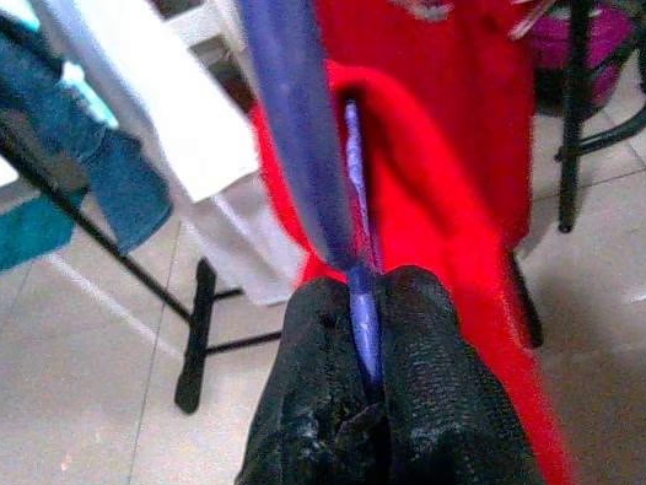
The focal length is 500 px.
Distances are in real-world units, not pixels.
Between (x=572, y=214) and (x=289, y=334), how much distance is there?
99.4cm

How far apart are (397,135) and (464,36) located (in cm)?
45.2

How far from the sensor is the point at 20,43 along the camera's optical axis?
1.755ft

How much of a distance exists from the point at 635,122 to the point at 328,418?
1.249 meters

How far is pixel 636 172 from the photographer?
3.285ft

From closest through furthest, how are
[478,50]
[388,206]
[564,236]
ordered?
[388,206], [478,50], [564,236]

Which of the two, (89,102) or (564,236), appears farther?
(564,236)

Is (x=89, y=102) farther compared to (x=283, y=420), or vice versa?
(x=89, y=102)

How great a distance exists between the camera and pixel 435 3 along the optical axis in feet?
1.657

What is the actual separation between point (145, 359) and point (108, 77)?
0.701 metres

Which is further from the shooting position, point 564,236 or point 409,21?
point 564,236

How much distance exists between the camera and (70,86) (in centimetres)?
55.2

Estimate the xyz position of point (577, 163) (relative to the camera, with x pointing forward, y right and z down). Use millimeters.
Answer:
(831, 430, -133)

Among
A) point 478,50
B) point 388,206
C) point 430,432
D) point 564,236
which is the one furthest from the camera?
point 564,236

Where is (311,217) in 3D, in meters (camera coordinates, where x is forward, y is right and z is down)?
(0.060, -0.001, -0.003)

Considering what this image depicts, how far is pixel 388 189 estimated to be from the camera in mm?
128

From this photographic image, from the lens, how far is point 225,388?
97.8 cm

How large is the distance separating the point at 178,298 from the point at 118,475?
38.9 centimetres

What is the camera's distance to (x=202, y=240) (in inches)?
35.27

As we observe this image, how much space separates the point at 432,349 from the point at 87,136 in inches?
22.90

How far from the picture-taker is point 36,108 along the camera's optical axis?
54.5 centimetres

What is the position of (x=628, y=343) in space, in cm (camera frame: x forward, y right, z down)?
(82.0, 51.3, 16.9)

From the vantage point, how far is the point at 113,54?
522 millimetres
